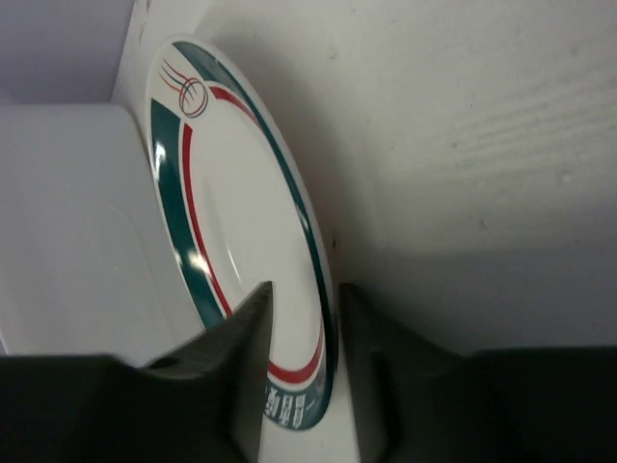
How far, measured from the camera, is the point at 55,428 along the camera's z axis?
3.4cm

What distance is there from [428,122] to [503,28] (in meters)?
0.03

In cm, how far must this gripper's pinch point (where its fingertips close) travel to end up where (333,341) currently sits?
2.6

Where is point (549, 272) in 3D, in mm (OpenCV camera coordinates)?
(49, 8, 77)

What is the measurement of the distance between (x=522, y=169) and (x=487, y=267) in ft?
0.08

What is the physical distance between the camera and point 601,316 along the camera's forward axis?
7.3 cm

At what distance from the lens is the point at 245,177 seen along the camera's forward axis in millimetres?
182

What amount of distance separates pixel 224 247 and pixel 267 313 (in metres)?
0.10

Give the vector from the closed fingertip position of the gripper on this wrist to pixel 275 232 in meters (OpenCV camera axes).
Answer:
(-0.015, -0.024, 0.025)

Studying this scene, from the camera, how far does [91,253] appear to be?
0.31 meters

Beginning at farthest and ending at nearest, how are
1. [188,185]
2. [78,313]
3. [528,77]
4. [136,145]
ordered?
[136,145] > [78,313] > [188,185] > [528,77]

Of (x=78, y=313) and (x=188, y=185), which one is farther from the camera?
(x=78, y=313)

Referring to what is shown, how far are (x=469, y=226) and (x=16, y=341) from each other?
1.060 ft

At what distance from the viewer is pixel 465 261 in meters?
0.09

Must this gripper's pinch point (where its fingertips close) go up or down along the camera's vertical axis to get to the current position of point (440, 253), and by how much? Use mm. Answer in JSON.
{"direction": "up", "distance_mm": 18}

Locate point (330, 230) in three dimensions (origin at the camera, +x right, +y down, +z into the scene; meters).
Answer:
(0.006, -0.001, 0.139)

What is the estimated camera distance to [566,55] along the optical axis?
0.06 m

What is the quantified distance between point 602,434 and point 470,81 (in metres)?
0.07

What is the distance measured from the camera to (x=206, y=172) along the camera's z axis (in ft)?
0.71

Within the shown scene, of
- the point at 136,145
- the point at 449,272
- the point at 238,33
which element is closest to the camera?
the point at 449,272

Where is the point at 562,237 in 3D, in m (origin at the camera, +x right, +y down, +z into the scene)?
(0.048, 0.001, 0.073)

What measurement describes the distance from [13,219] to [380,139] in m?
0.30

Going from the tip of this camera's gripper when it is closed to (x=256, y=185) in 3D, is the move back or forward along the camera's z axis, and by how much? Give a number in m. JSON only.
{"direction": "forward", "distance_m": 0.026}

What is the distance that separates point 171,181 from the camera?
247 millimetres

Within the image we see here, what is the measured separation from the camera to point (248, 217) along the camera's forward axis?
194 mm

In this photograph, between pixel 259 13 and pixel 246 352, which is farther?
pixel 259 13

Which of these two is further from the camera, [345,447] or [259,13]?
[345,447]
